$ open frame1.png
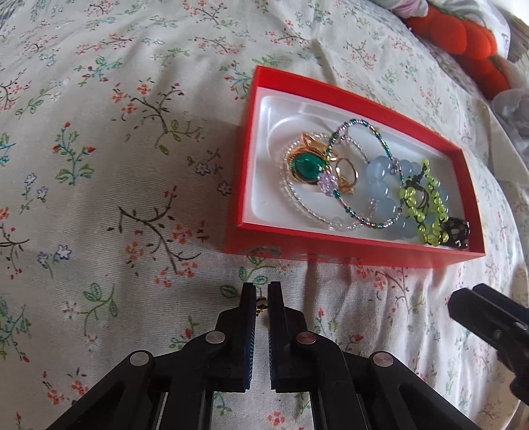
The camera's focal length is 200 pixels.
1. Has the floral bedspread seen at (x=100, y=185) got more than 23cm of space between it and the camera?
No.
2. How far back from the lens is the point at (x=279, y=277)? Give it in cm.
The point at (x=279, y=277) sits about 13.9cm away.
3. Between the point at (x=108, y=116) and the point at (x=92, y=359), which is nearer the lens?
The point at (x=92, y=359) is nearer the lens.
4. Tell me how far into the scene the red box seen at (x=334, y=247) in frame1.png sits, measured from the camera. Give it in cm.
Its depth is about 10.2cm.
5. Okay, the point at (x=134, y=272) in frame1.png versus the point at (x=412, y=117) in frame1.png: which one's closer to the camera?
That would be the point at (x=134, y=272) in frame1.png.
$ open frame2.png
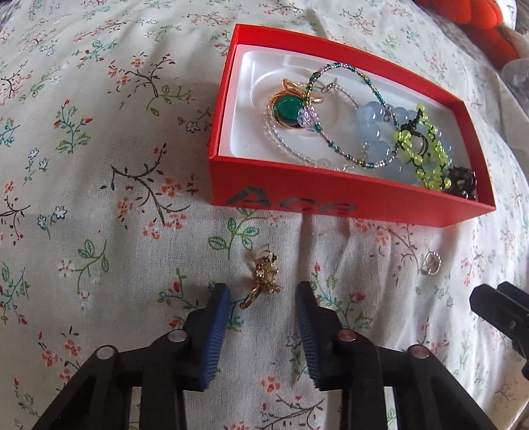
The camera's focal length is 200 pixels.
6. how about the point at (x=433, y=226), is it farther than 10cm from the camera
Yes.
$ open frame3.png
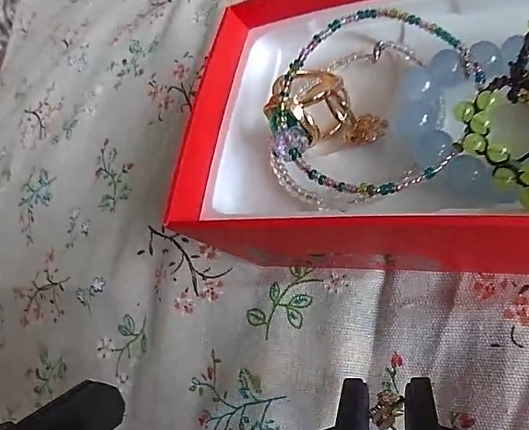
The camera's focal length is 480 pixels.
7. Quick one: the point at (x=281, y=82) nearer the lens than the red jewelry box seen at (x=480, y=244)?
No.
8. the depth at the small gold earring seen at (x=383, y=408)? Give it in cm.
About 15.0cm from the camera.
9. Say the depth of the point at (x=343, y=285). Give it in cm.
Maybe 17.5cm.
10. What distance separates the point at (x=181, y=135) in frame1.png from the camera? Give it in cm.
The depth is 14.2cm.
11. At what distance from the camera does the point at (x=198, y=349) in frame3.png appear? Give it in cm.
The depth is 19.8cm.
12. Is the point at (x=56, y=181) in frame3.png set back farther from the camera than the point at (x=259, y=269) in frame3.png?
Yes.
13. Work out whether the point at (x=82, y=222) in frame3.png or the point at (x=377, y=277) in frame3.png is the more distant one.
The point at (x=82, y=222) in frame3.png, by depth.
